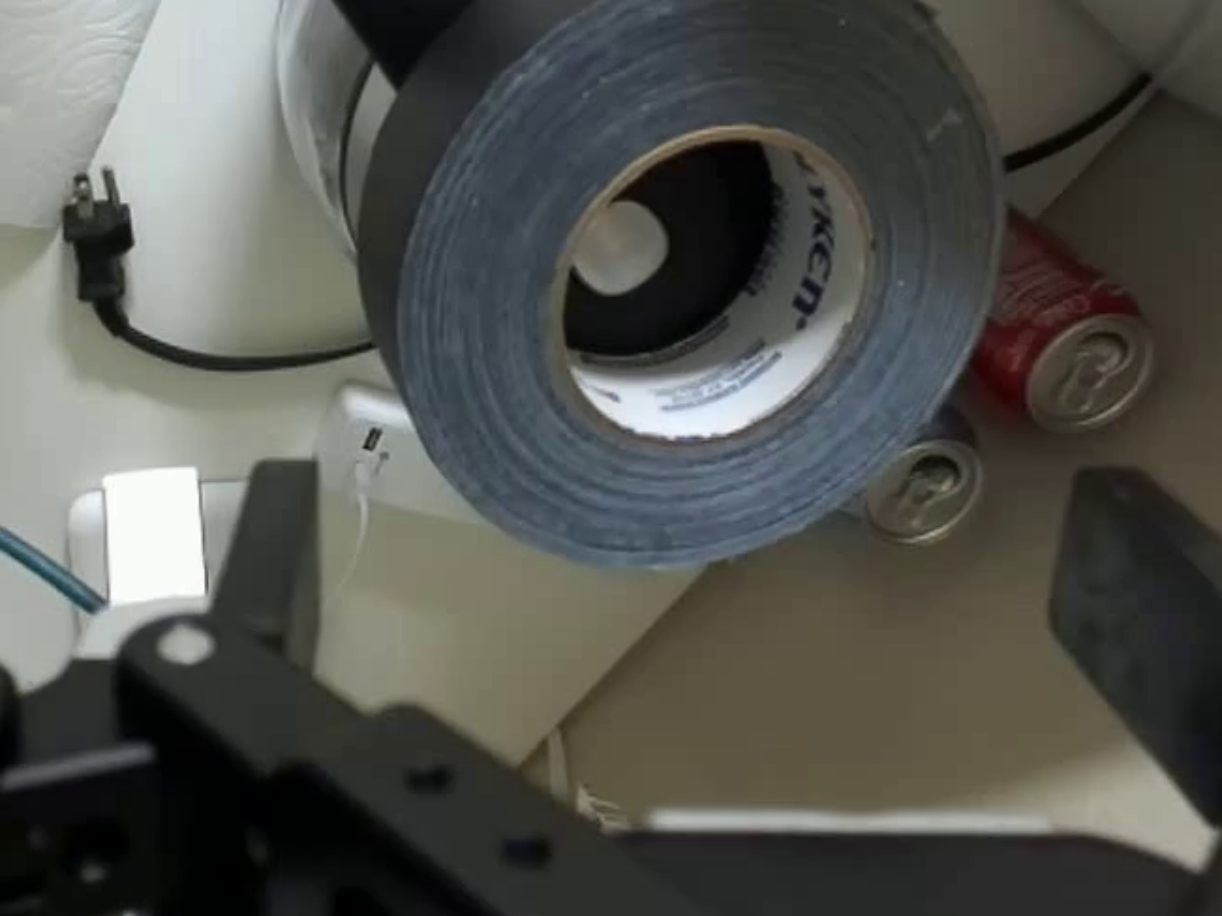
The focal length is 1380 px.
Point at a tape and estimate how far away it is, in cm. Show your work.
Position in the image: (680, 45)
Opposite edges: (390, 370), (979, 101)
Size in the image = √((979 - 390)² + (370 - 101)²) = 648 px
True size ≈ 14.8 cm
Depth = focal length × true size / size in the image = 1380 × 14.8 / 648 = 31.5 cm
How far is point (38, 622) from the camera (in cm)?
67.7
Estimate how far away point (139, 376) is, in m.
0.616
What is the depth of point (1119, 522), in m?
0.147
